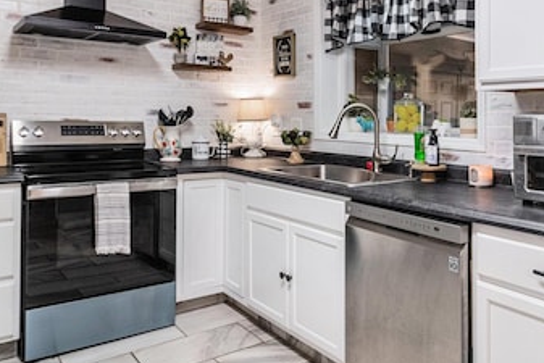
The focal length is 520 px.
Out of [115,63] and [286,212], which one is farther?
[115,63]

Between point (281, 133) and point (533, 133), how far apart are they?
2299 millimetres

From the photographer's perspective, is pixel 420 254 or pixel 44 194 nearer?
pixel 420 254

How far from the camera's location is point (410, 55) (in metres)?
3.12

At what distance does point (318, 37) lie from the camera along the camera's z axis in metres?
3.60

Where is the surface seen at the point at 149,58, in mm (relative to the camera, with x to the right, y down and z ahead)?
(-884, -907, 3814)

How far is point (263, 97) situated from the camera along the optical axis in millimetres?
4213

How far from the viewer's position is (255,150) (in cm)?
402

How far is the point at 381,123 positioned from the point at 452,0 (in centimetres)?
98

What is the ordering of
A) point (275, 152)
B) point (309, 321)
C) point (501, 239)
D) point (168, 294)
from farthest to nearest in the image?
point (275, 152), point (168, 294), point (309, 321), point (501, 239)

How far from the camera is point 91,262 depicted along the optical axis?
118 inches

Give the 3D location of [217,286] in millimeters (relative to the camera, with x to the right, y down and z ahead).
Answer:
(-338, 665, 3513)

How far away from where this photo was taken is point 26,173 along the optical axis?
2950 mm

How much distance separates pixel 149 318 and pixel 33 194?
3.18 feet

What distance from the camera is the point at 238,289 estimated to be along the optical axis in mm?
3344

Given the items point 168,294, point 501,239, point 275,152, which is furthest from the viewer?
point 275,152

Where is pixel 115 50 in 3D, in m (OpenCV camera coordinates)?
(-1.09, -0.93, 3.69)

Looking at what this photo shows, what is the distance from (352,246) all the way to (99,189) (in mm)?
1471

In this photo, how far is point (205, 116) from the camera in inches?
161

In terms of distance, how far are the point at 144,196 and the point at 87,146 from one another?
0.74 metres

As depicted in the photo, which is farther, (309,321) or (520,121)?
(309,321)

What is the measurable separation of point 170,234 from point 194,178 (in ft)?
1.22

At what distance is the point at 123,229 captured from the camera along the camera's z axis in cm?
301
